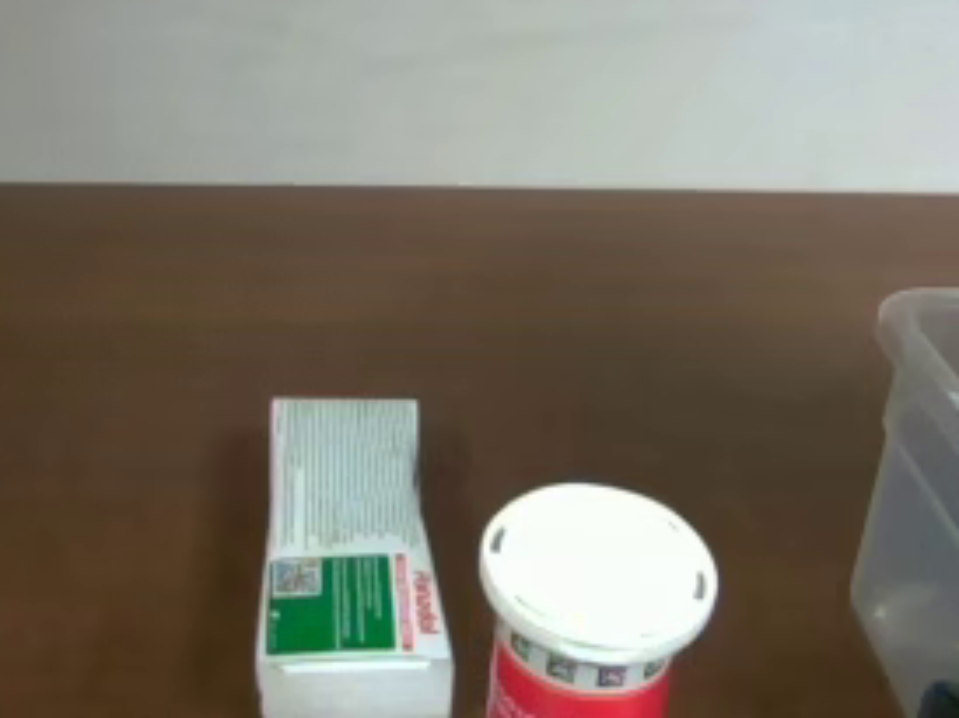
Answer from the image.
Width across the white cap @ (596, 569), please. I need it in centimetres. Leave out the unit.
3.3
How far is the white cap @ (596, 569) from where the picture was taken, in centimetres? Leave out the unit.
16.2
